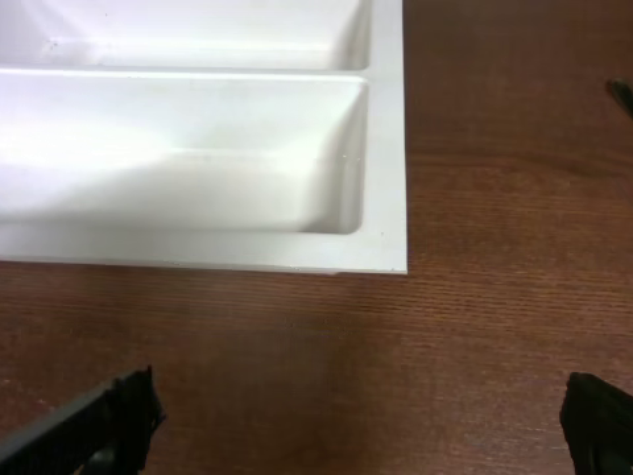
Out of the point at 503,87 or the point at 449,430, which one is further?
the point at 503,87

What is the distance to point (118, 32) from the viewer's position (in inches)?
12.35

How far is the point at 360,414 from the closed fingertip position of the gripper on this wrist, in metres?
0.09

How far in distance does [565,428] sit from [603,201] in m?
0.18

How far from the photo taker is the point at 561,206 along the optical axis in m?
0.22

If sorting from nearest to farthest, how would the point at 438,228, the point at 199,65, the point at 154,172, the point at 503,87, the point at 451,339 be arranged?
1. the point at 451,339
2. the point at 438,228
3. the point at 154,172
4. the point at 503,87
5. the point at 199,65

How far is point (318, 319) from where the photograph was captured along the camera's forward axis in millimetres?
199

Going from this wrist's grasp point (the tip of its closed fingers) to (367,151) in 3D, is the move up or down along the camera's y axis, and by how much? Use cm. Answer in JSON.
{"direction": "up", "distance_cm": 7.2}

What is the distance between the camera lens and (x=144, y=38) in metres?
0.31

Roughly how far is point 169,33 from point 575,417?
328mm

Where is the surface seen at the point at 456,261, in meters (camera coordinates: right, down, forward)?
(0.071, 0.012, 0.209)

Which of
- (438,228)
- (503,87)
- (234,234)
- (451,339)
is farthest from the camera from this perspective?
(503,87)

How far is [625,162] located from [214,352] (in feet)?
0.82

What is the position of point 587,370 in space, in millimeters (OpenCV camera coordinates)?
(119, 58, 177)

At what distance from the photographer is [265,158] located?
0.25 m

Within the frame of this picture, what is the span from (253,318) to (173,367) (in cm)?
4.0

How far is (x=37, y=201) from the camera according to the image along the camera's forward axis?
246mm

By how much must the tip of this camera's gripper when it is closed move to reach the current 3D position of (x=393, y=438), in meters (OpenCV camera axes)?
(0.023, 0.047, 0.076)

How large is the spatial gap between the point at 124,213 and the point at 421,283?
159 mm

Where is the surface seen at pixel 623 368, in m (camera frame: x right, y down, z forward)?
(0.135, 0.058, 0.176)

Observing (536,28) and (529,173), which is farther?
(536,28)

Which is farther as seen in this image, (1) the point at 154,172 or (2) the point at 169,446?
(1) the point at 154,172

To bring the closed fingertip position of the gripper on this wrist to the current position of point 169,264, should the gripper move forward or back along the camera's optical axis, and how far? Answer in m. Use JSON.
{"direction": "forward", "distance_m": 0.069}

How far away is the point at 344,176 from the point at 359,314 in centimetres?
7.9

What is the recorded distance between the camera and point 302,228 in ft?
0.73

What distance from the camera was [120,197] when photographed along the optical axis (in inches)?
9.53

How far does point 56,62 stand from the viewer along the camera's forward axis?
0.31m
